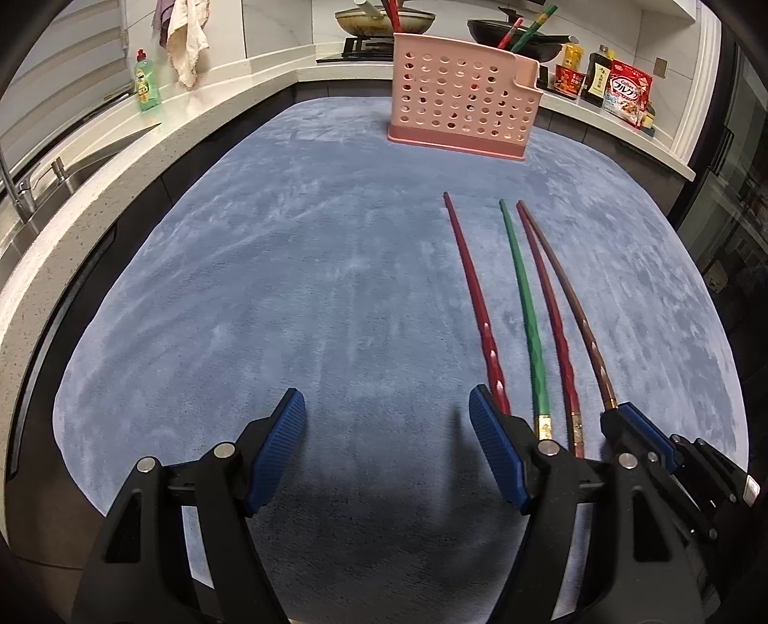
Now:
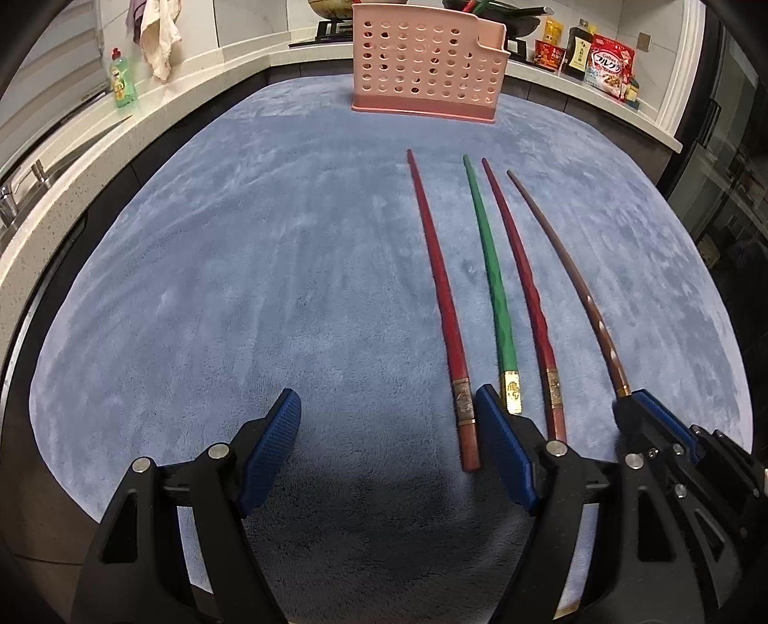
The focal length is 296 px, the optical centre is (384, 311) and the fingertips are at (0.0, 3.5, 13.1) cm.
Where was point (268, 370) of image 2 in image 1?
[335, 412]
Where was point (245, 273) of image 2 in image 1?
[304, 315]
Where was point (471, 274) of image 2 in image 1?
[511, 325]
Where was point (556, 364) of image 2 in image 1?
[579, 407]
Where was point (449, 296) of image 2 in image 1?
[492, 346]
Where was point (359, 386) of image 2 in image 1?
[419, 428]
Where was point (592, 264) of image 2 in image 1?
[612, 312]
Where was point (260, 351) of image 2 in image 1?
[326, 394]
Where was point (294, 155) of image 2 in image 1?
[340, 189]
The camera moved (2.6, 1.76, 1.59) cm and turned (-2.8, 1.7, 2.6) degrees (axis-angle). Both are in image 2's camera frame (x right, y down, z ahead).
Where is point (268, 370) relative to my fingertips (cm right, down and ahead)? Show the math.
In image 1: (335, 412)
Lens distortion: too large to triangulate
Depth: about 12.4 cm
Right of the camera: about -5.2 cm
Down from the camera: about 2.7 cm
Offset = (right, down, depth) - fingertips = (-5.2, 2.7, 12.4) - (0.0, 3.5, 13.1) = (-5.2, -0.8, -0.7) cm
Would the fingertips close on that exact spot? no
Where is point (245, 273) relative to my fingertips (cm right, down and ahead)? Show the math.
In image 1: (304, 315)
Lens distortion: too large to triangulate
Depth: about 15.3 cm
Right of the camera: about -7.9 cm
Down from the camera: about -2.1 cm
Offset = (right, down, depth) - fingertips = (-7.9, -2.1, 15.3) - (0.0, 3.5, 13.1) = (-7.9, -5.6, 2.2) cm
Would the fingertips close on that exact spot? no
